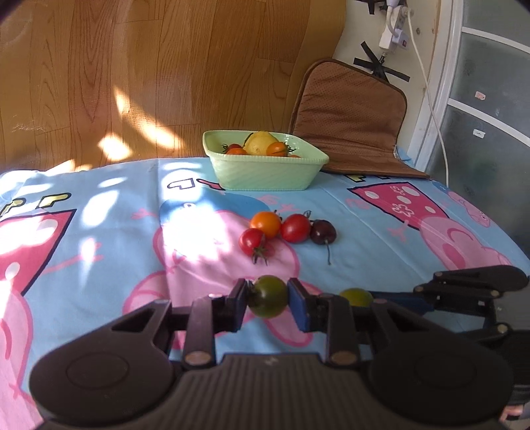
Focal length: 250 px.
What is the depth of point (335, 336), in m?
0.071
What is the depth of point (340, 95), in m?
0.484
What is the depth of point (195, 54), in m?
0.334
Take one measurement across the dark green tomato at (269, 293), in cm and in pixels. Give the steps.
Physical size ~ 2.7 cm
Opposite edges: (263, 317), (275, 276)
Size in the image = sqrt((275 - 263)**2 + (317 - 276)**2) = 43 px
